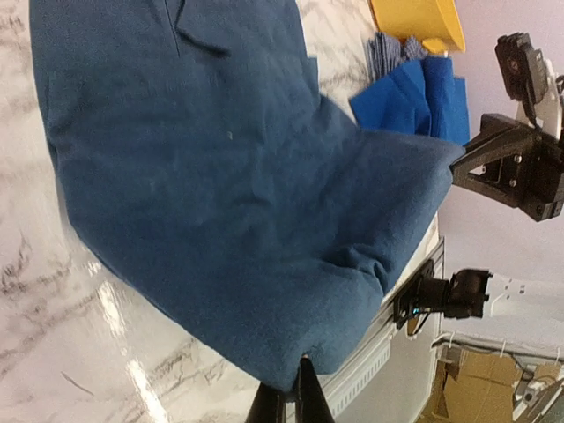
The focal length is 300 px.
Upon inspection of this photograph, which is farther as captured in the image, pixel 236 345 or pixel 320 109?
pixel 320 109

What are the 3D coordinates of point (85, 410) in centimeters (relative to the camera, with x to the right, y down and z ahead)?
(-14.1, 13.4, 14.3)

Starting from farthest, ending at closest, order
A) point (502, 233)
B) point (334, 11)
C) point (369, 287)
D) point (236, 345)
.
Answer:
point (502, 233) → point (334, 11) → point (369, 287) → point (236, 345)

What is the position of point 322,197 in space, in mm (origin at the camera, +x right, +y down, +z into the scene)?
(27, -15, 228)

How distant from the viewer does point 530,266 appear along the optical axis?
20.95 inches

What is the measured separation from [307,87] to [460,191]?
533mm

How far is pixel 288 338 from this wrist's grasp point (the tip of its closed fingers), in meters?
0.013

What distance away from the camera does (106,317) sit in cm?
16.2

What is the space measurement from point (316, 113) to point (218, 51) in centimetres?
11.2

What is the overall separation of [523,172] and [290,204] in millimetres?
196

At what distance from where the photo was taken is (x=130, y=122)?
16.0cm

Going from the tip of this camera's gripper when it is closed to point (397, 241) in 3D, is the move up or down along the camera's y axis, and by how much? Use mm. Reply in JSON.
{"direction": "up", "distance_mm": 39}

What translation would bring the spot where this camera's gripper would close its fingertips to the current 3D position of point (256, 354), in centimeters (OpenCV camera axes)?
(-1.1, -0.9, -0.5)

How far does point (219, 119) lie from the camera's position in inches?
7.89

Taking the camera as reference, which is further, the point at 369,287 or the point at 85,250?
the point at 85,250

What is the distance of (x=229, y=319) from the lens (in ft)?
0.330

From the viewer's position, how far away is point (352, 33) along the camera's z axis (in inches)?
14.21

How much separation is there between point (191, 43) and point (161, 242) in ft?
0.471

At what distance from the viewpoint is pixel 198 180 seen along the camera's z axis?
18.7 cm

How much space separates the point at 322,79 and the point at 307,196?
0.163 m

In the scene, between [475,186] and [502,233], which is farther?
[502,233]

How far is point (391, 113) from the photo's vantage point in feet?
1.199

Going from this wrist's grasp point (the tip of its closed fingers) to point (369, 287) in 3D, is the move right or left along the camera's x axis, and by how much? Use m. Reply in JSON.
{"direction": "right", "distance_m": 0.038}

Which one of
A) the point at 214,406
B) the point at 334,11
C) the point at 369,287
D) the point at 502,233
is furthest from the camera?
the point at 502,233

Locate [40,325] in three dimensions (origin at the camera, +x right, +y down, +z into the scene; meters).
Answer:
(-0.151, 0.066, 0.130)

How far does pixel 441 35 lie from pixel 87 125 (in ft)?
1.615

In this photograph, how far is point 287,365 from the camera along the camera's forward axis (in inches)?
3.28
